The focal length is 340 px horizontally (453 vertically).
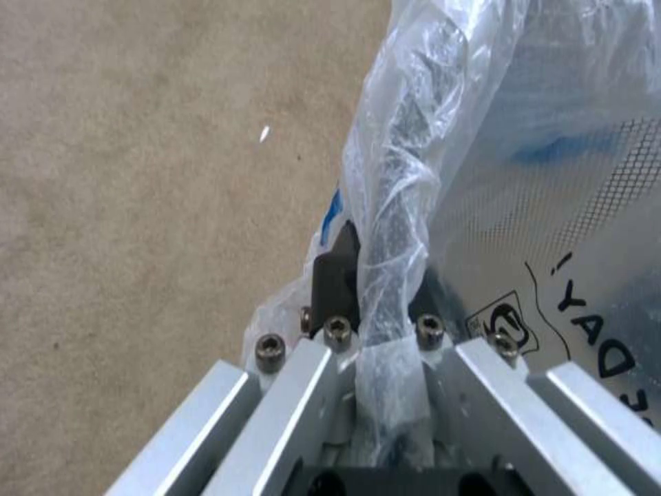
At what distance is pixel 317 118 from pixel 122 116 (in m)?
0.298

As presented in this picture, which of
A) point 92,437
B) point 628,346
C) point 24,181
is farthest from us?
point 24,181

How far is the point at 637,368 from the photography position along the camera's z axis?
0.647 ft

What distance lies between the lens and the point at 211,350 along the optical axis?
1.361 ft

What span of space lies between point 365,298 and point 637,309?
7.61 inches

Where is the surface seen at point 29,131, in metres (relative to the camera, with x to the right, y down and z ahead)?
(-0.420, -0.123, 0.458)

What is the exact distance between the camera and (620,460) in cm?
6.5

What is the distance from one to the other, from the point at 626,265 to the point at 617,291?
13 mm

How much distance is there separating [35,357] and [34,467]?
0.284 feet

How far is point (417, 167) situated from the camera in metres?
0.105

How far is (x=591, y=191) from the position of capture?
193 mm

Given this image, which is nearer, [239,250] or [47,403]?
[47,403]

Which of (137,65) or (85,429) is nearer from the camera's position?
(85,429)

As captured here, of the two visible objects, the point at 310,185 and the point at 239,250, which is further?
the point at 310,185

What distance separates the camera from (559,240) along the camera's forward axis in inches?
8.22

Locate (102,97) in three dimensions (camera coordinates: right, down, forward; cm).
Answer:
(-34.8, -17.3, 50.1)

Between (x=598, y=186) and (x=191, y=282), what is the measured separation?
1.381 ft

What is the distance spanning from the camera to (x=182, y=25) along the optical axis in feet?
1.902

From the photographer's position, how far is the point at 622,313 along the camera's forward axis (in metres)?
0.200

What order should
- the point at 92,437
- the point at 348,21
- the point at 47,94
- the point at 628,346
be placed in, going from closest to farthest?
the point at 628,346 → the point at 92,437 → the point at 47,94 → the point at 348,21

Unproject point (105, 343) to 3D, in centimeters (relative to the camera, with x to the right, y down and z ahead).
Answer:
(-26.6, 8.2, 38.9)

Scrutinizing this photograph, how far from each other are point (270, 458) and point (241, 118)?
0.531m

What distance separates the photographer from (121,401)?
0.372 metres
